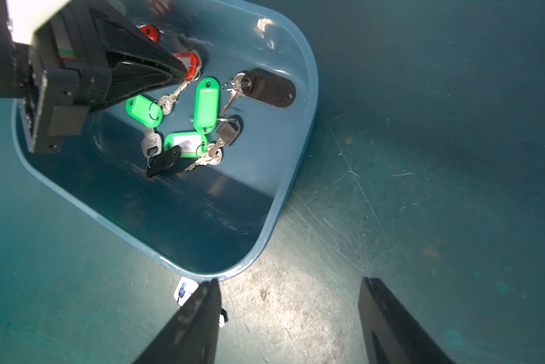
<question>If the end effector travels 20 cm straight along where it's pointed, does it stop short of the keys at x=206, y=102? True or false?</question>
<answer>false</answer>
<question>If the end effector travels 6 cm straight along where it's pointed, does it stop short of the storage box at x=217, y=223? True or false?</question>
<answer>true</answer>
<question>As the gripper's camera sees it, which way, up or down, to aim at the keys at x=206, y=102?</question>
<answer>up</answer>
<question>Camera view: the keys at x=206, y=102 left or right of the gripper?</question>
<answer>left</answer>
